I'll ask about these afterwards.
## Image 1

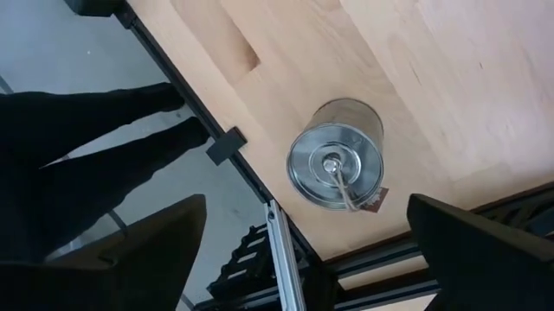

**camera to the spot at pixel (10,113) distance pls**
The spot at pixel (10,113) sits about 50.9 centimetres away.

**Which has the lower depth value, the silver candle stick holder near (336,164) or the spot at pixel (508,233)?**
The spot at pixel (508,233) is nearer.

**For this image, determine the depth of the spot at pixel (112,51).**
About 136.2 centimetres.

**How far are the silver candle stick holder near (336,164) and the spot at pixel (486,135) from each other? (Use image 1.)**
Looks like 15.1 centimetres.

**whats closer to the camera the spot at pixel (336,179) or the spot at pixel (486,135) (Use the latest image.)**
Pretty sure it's the spot at pixel (336,179).

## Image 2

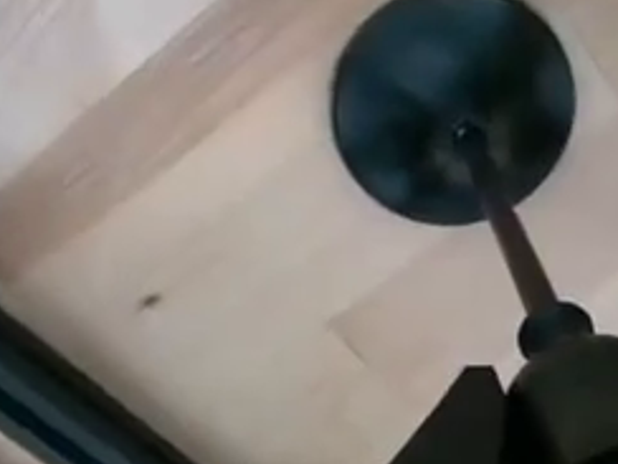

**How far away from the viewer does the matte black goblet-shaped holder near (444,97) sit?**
About 22.2 centimetres.

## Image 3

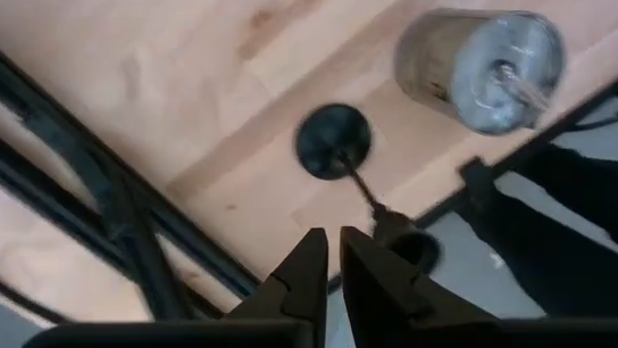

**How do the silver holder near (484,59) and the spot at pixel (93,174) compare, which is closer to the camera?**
The silver holder near (484,59), it seems.

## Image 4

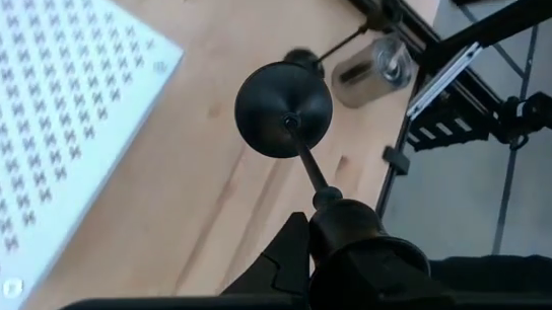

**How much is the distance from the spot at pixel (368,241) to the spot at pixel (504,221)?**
It's about 251.2 centimetres.

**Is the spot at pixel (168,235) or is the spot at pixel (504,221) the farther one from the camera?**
Probably the spot at pixel (504,221).

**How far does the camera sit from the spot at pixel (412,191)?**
It's 173.1 centimetres away.

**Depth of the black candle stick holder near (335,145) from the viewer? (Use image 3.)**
Depth: 32.3 centimetres.

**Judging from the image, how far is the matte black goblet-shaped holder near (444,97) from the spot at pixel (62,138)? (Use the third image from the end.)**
roughly 10.5 centimetres

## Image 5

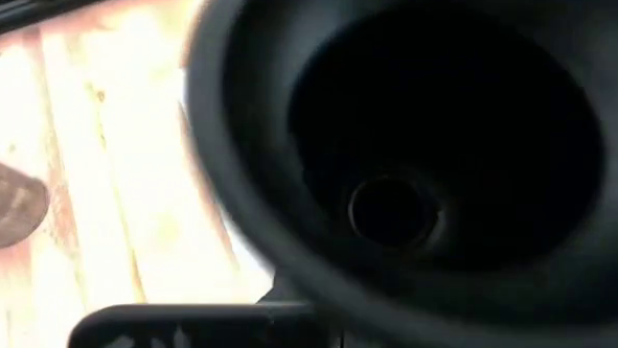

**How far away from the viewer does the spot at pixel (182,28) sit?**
Maybe 43.5 centimetres.

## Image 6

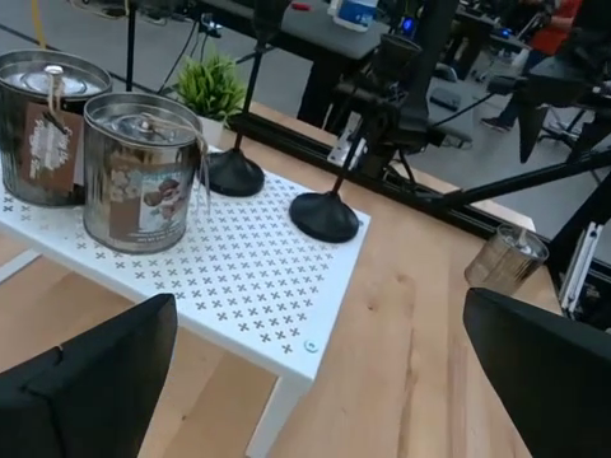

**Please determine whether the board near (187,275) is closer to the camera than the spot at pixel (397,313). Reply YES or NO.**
YES.

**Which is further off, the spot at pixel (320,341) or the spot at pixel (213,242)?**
Looks like the spot at pixel (213,242).

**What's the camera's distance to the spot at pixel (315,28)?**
109.5 centimetres, roughly.

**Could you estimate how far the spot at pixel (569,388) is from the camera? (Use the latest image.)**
About 7.5 centimetres from the camera.

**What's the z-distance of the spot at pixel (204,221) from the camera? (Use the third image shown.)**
Estimated at 33.4 centimetres.

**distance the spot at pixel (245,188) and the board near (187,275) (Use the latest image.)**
They're about 12.4 centimetres apart.

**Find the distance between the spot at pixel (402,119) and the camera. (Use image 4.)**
Maybe 56.7 centimetres.

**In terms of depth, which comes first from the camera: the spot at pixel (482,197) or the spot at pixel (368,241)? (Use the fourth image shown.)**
The spot at pixel (368,241), I think.

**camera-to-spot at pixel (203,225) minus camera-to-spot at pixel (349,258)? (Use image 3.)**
The spot at pixel (203,225) sits 24.5 centimetres further back.

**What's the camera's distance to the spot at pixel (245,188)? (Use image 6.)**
The camera is 38.9 centimetres from the spot at pixel (245,188).

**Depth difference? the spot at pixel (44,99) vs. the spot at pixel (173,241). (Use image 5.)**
7.7 centimetres more distance.

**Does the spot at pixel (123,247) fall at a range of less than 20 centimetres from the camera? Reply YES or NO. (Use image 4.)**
NO.

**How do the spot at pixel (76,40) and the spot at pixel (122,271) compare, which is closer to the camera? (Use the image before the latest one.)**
The spot at pixel (122,271) is the nearer one.

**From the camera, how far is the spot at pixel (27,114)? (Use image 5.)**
Close to 40.0 centimetres.

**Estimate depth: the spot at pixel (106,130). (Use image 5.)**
The depth is 38.4 centimetres.

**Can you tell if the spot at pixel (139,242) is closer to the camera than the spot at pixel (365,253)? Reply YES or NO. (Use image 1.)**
YES.

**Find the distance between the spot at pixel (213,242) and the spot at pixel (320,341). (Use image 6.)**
11.7 centimetres

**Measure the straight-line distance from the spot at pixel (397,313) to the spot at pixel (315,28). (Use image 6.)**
Somewhere around 85.3 centimetres.

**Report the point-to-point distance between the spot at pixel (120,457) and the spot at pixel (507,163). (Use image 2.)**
Estimated: 14.9 centimetres.

